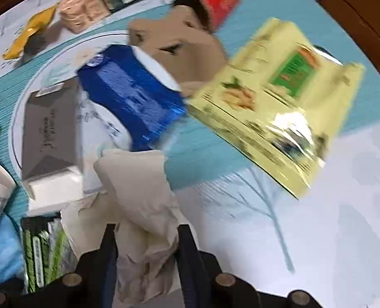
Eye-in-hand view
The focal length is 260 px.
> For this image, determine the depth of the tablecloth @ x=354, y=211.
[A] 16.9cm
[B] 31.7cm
A
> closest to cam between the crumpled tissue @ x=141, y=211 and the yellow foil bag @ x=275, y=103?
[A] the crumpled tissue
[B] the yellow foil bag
A
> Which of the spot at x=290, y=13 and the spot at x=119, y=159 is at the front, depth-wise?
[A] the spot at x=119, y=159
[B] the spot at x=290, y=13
A
